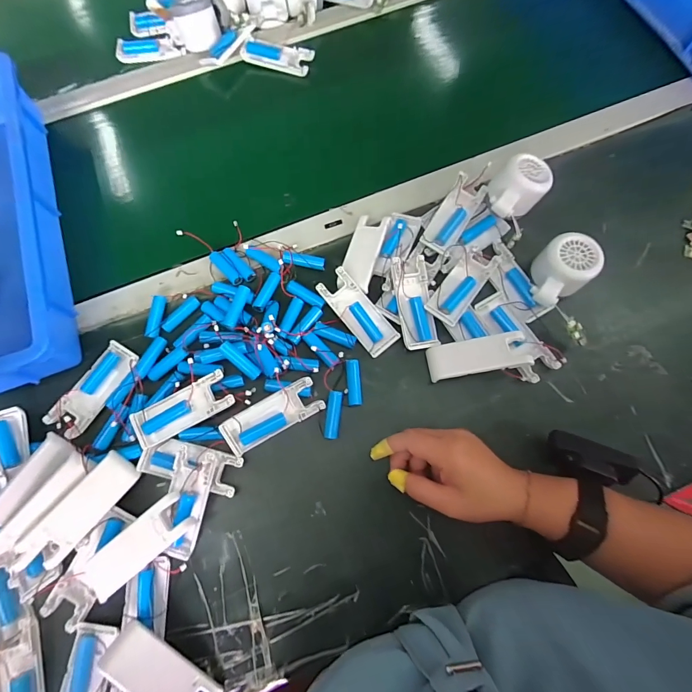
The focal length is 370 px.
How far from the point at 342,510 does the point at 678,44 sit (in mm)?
764

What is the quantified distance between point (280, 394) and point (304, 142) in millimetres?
403

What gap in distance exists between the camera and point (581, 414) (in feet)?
1.290

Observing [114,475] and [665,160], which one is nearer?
[114,475]

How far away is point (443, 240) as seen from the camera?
16.95 inches

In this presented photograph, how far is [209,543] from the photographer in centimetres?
36.6

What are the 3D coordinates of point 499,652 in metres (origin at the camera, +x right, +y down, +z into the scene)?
(0.110, 0.219, 0.262)

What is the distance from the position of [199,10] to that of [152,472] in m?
0.619

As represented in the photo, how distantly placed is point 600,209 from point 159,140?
2.162 feet

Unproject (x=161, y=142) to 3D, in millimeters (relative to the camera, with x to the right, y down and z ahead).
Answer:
(-282, -311, 558)

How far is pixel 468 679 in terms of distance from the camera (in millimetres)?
236

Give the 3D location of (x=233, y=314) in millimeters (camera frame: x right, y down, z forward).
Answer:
(-127, -36, 413)

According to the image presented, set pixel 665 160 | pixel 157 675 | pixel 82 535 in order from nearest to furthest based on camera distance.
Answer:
pixel 157 675 → pixel 82 535 → pixel 665 160

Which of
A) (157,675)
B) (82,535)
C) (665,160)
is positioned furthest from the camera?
(665,160)

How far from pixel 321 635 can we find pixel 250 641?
0.220 feet

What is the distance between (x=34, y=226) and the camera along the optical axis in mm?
388

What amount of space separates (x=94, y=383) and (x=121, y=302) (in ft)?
0.336

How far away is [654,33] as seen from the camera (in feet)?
1.738

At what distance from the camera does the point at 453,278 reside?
0.420 m

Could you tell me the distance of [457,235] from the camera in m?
0.432

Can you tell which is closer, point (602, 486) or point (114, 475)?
point (602, 486)

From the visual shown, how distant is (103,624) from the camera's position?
0.343 meters
